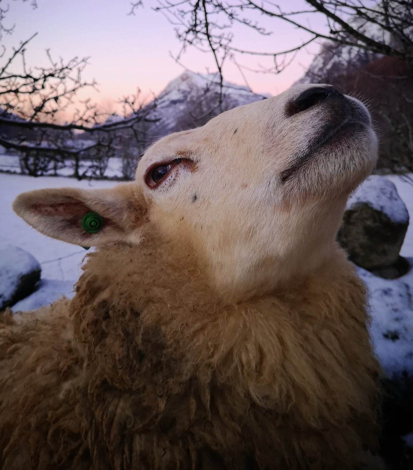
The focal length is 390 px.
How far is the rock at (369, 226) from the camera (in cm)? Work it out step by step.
Opposite edges: (377, 175), (377, 276)
Real size ≈ 23.3 cm
Size in pixels = 276 − 175 = 101 px
Depth = focal length × real size / size in pixels = 390 × 23.3 / 101 = 90.0 cm
